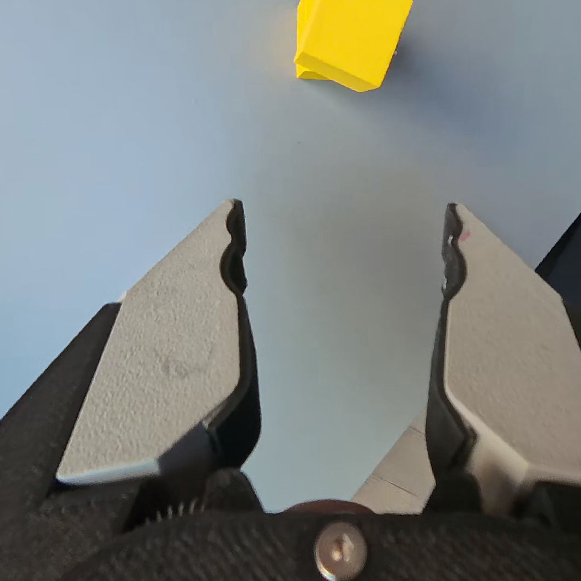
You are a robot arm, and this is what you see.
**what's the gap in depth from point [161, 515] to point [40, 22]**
about 0.081 metres

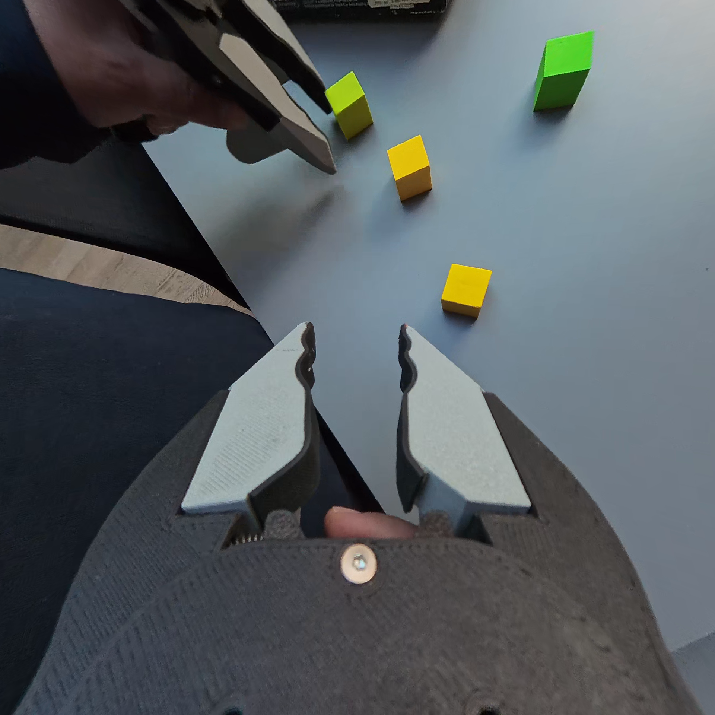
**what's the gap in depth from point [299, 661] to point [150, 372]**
about 0.139 metres

